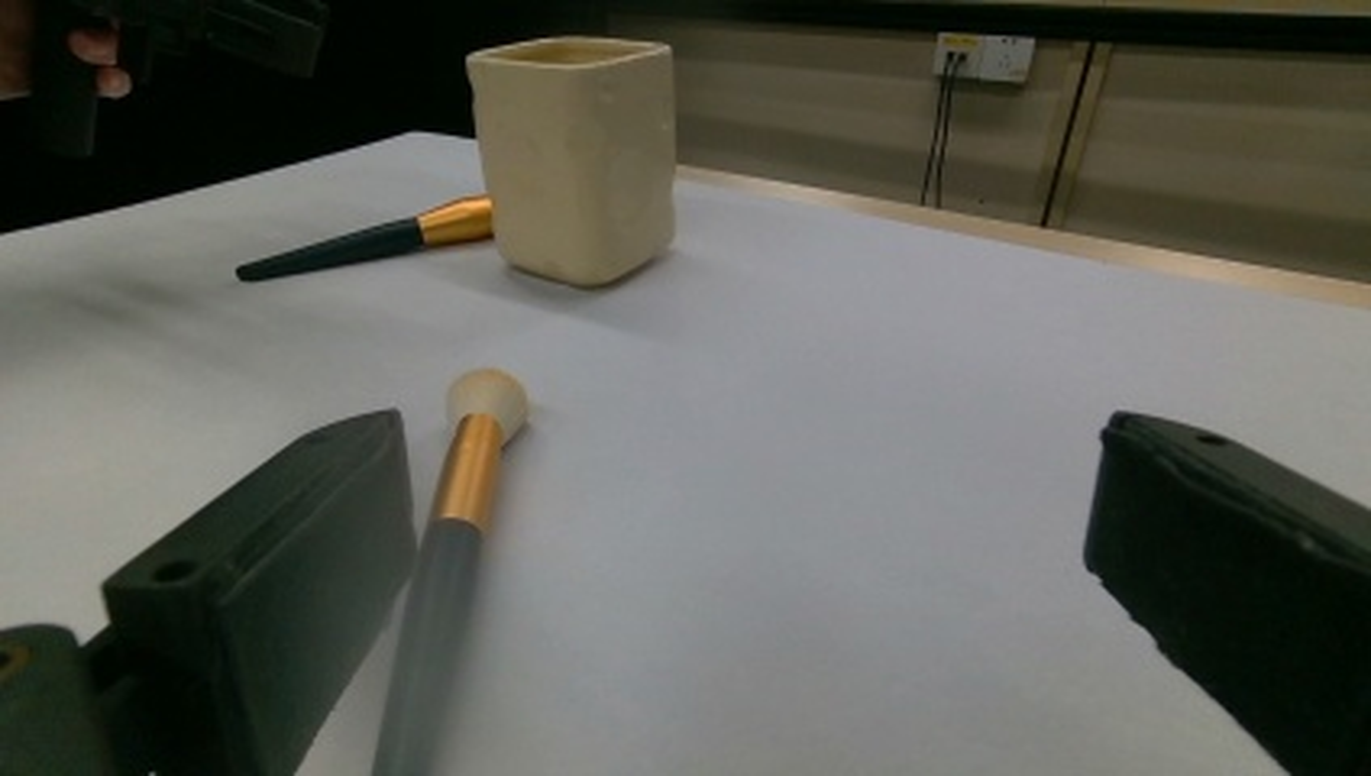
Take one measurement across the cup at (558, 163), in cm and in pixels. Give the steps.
Actual size ≈ 9.6 cm
Opposite edges: (483, 163), (674, 163)
Apparent size = 674 - 483 = 191 px
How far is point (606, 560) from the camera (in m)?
0.21
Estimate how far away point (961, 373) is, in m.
0.29
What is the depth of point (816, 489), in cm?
23.4
